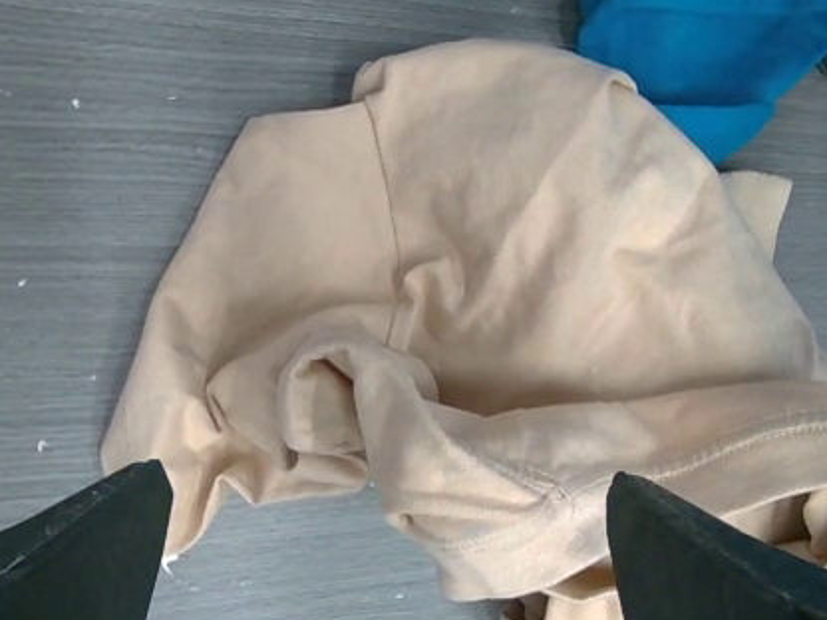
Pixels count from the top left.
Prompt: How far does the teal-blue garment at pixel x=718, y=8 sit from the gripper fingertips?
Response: ~29.0 centimetres

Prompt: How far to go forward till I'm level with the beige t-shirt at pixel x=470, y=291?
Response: ~14.8 centimetres

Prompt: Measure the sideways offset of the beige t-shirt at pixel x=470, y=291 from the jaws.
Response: right 3.0 centimetres

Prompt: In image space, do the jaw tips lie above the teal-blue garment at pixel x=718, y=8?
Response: no

